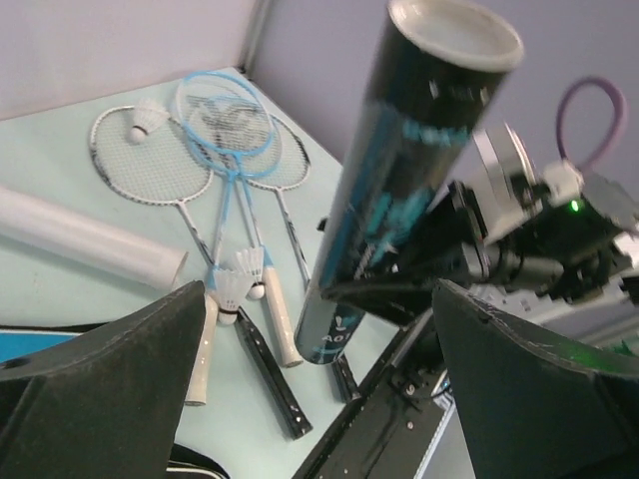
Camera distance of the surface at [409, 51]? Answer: 17.5 centimeters.
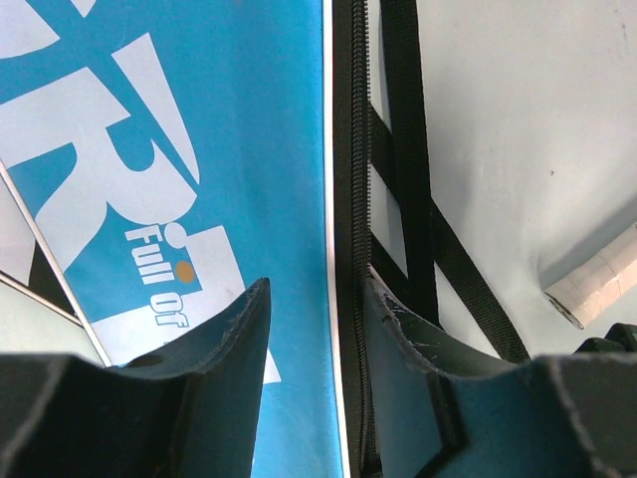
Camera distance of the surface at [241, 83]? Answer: 15.9 centimeters.
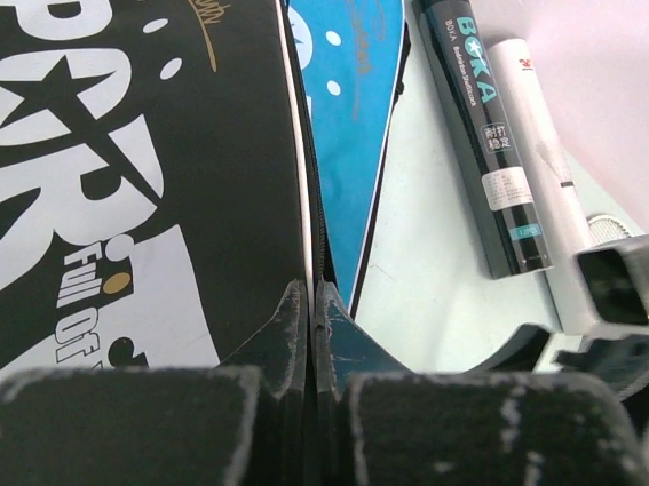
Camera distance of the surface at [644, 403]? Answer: 17.3 centimeters.
